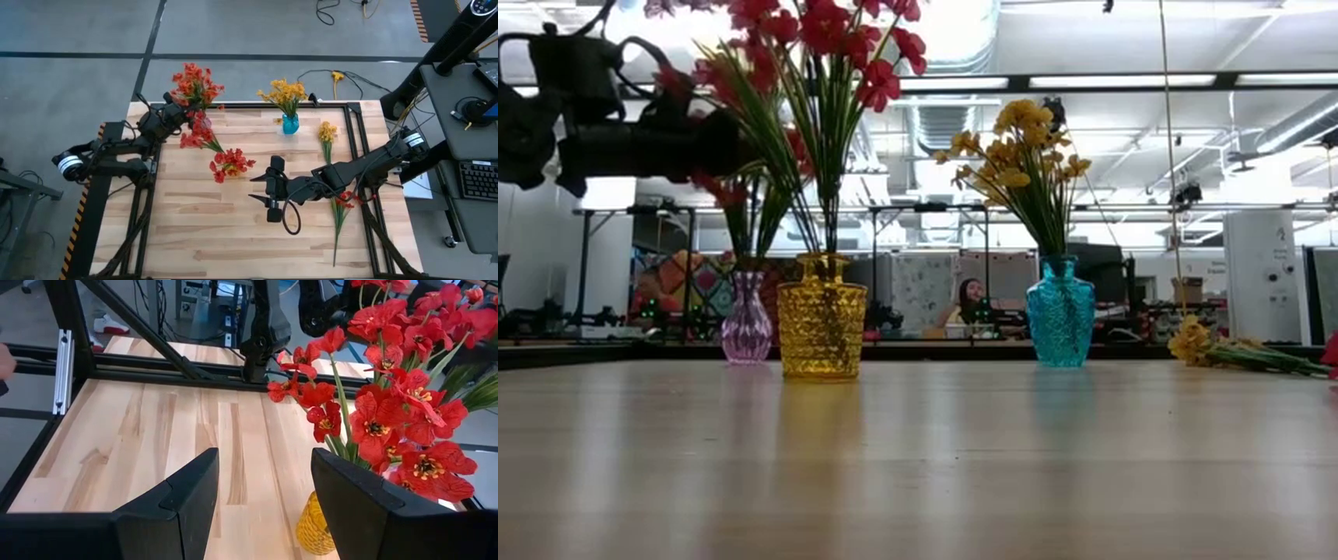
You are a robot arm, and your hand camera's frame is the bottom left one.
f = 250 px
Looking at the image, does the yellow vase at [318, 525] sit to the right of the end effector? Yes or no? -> yes
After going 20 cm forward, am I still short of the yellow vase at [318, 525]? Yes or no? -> no
